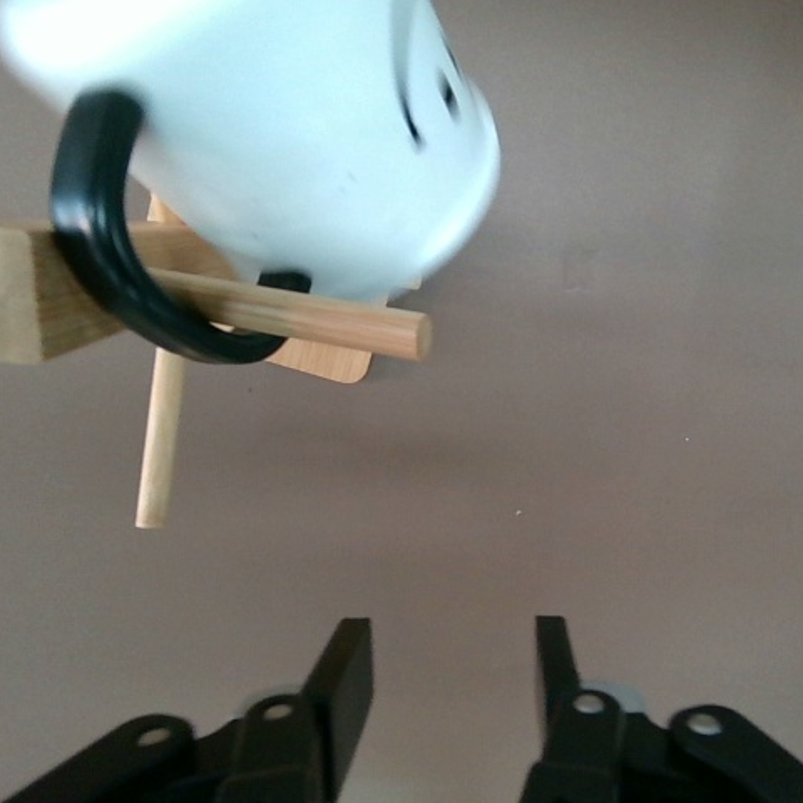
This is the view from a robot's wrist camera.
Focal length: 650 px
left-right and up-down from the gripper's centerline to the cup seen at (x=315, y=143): left by 2.7 centimetres / up by 12.0 centimetres
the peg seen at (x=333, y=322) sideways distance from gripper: left by 2.4 centimetres
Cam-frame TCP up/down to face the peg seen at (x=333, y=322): up
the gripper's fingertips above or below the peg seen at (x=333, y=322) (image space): below
